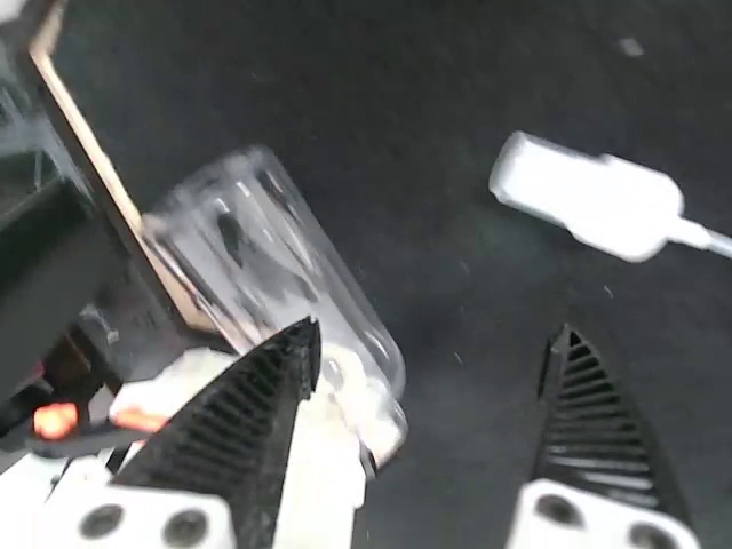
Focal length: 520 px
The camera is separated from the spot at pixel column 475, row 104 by 13.8 cm.
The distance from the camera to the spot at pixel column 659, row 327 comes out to 17.4 cm.
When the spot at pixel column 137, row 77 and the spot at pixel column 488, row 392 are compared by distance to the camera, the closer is the spot at pixel column 137, row 77.
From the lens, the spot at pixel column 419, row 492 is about 23.6 cm away.
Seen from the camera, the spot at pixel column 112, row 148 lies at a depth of 15.3 cm.
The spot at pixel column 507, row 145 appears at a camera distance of 14.3 cm.
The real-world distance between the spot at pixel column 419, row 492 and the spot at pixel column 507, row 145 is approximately 16.5 cm.
